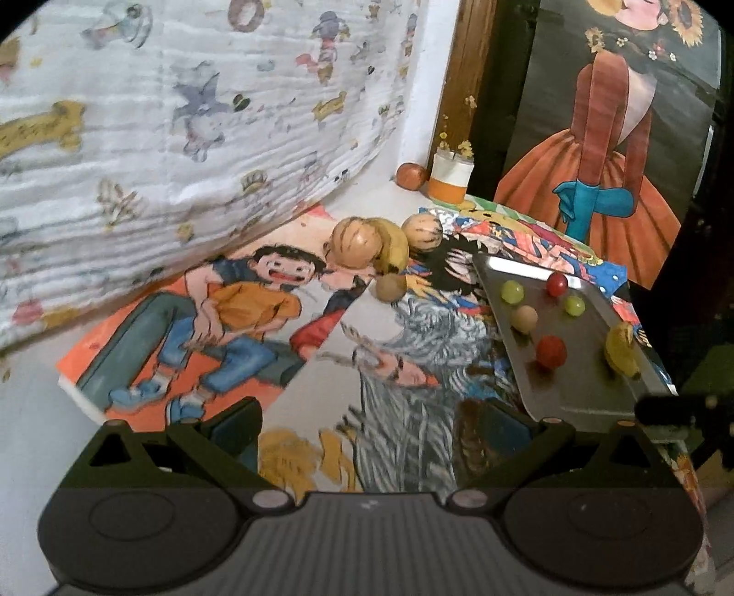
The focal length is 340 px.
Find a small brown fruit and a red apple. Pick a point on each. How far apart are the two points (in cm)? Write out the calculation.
Small brown fruit: at (390, 288), depth ≈ 29.7 cm
Red apple: at (411, 175), depth ≈ 66.2 cm
Gap in the image plane ≈ 27.8 cm
Depth gap = 66.2 - 29.7 = 36.5 cm
Total distance = √(gap in the image plane² + depth gap²) = √(27.8² + 36.5²) = 45.9 cm
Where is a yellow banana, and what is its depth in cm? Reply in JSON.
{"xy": [392, 250], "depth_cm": 33.6}
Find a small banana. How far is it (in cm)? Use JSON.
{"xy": [622, 351], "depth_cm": 26.7}
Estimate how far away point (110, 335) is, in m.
0.191
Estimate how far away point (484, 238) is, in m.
0.488
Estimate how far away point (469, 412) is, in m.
0.207
